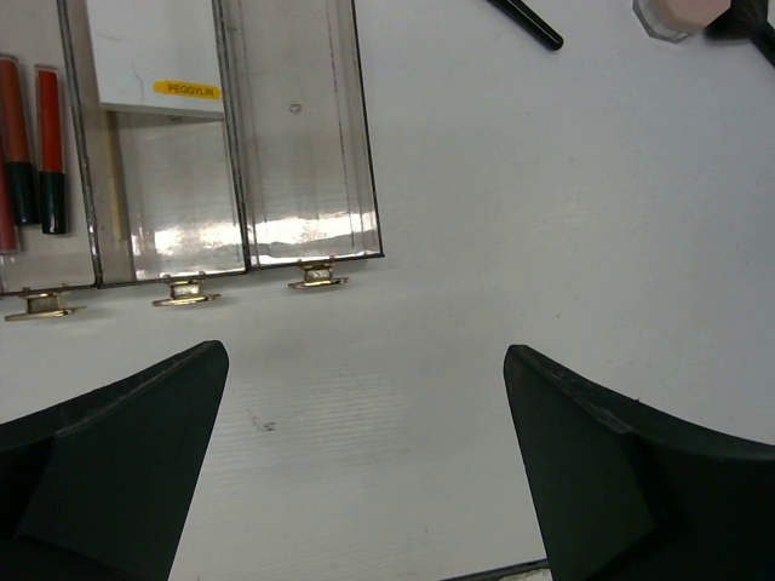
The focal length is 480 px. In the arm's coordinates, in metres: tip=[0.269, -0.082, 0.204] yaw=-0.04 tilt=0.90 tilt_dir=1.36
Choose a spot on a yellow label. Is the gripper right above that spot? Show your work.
Yellow label: at (167, 87)
Spot straight below the gripper: (320, 323)
Gap right in the picture ~ -0.095 m
Gap up in the picture ~ 0.145 m
Picture right, in the arm's axes = (cos(yaw), sin(yaw)) = (cos(-0.04), sin(-0.04)) = (0.999, -0.040)
Picture up, in the arm's axes = (-sin(yaw), cos(yaw)) = (0.040, 0.999)
Move = gap right * picture right + gap up * picture up = -0.095 * (0.999, -0.040) + 0.145 * (0.040, 0.999) = (-0.089, 0.149) m
Goal = tip + move = (0.269, -0.082) + (-0.089, 0.149) = (0.180, 0.067) m
Distance to move = sqrt((-0.089)**2 + 0.149**2) = 0.174 m
Lined up (within 0.02 m)? 0.174 >= 0.02, so no
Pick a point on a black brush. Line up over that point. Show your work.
Black brush: at (744, 23)
Spot straight below the gripper: (320, 323)
Gap right in the picture ~ 0.330 m
Gap up in the picture ~ 0.234 m
Picture right, in the arm's axes = (cos(yaw), sin(yaw)) = (cos(-0.04), sin(-0.04)) = (0.999, -0.040)
Picture up, in the arm's axes = (-sin(yaw), cos(yaw)) = (0.040, 0.999)
Move = gap right * picture right + gap up * picture up = 0.330 * (0.999, -0.040) + 0.234 * (0.040, 0.999) = (0.339, 0.221) m
Goal = tip + move = (0.269, -0.082) + (0.339, 0.221) = (0.608, 0.139) m
Distance to move = sqrt(0.339**2 + 0.221**2) = 0.405 m
Lined up before moving (within 0.02 m)? 0.405 >= 0.02, so no
